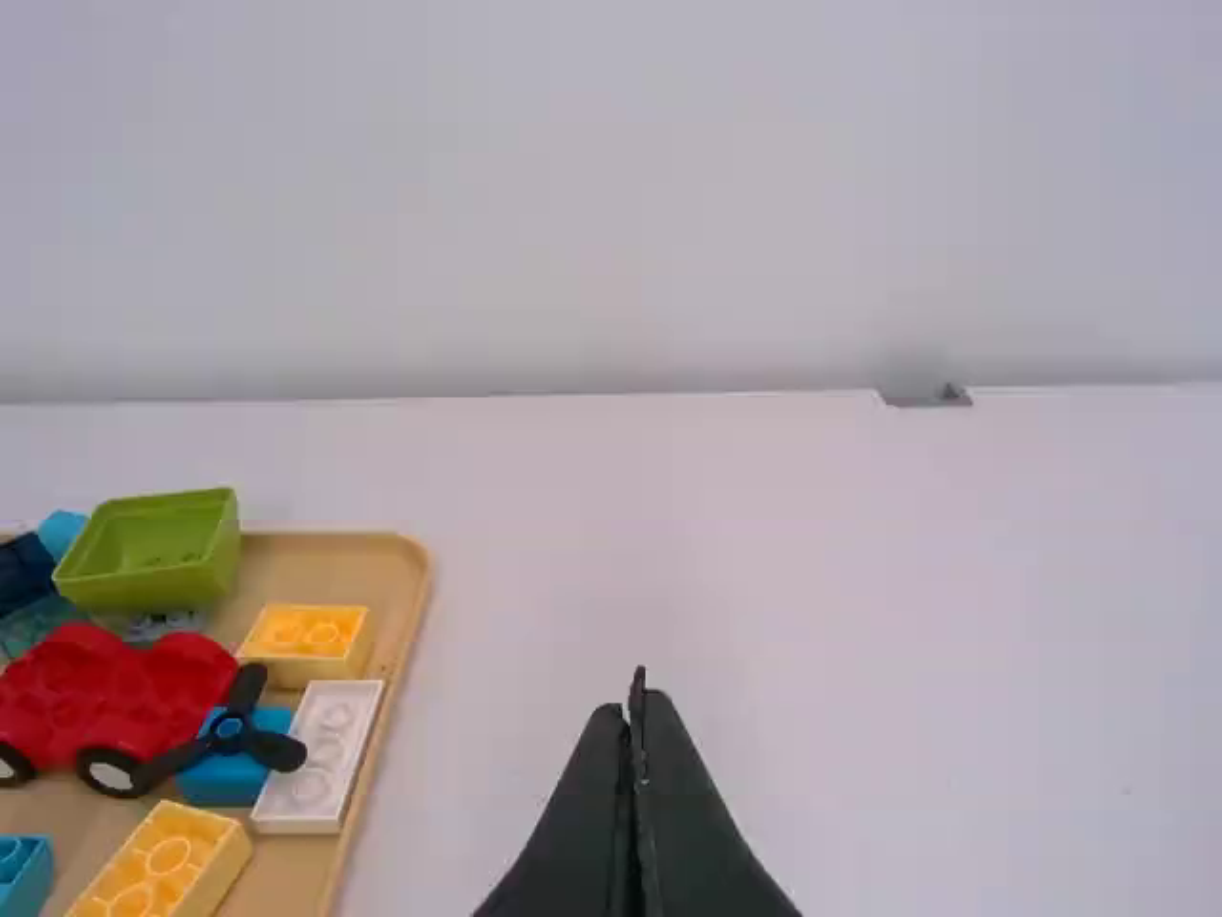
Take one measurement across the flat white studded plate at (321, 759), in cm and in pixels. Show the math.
Physical size ≈ 6.4 cm
Opposite edges: (291, 834), (340, 681)
Apparent size = √((340 − 291)² + (834 − 681)²) = 161 px
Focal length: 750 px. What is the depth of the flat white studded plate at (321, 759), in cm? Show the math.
Depth = focal length × physical size ÷ apparent size = 750 × 6.4 ÷ 161 = 29.8 cm
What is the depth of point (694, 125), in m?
0.494
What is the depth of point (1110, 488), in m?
0.467
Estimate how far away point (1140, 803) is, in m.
0.288
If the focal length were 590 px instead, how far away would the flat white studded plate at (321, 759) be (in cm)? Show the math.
Depth = focal length × physical size ÷ apparent size = 590 × 6.4 ÷ 161 = 23.5 cm
